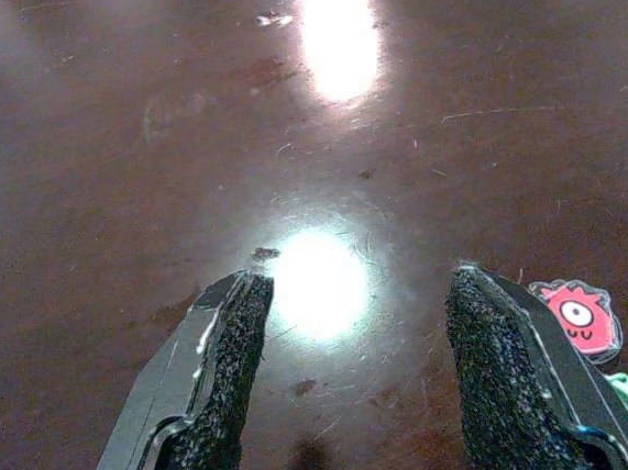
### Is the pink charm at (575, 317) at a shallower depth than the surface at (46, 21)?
Yes

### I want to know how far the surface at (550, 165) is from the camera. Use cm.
Roughly 19.8 cm from the viewpoint.

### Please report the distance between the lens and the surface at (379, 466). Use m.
0.140 m from the camera.

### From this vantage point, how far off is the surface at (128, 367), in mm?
167 mm.

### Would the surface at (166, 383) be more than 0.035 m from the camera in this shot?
Yes

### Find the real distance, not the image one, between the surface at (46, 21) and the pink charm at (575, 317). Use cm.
The distance is about 42.7 cm.

